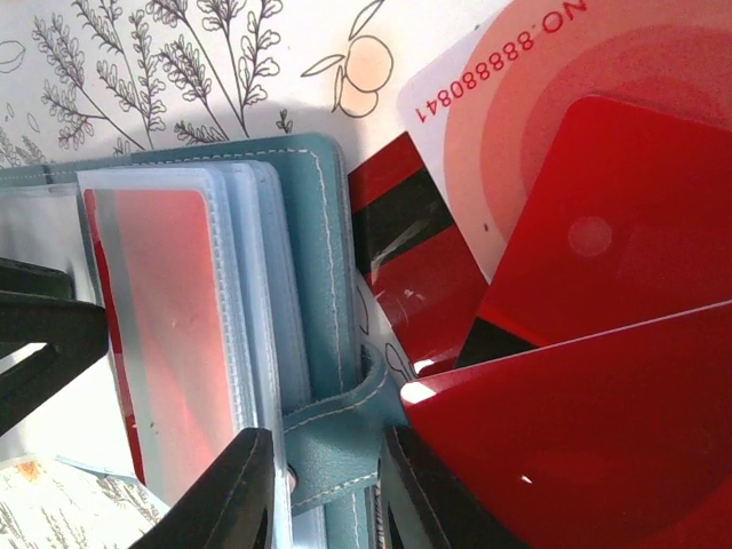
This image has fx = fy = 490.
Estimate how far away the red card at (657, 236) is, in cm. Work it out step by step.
Physical size ≈ 2.7 cm
Edges: (636, 321), (688, 120)
Size in pixels = √((688 - 636)² + (321 - 120)²) = 208 px
Distance = focal length · physical size / size in pixels = 490 · 2.7 / 208 = 6.4 cm
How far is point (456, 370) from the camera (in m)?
0.085
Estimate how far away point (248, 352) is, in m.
0.096
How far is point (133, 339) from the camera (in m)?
0.125
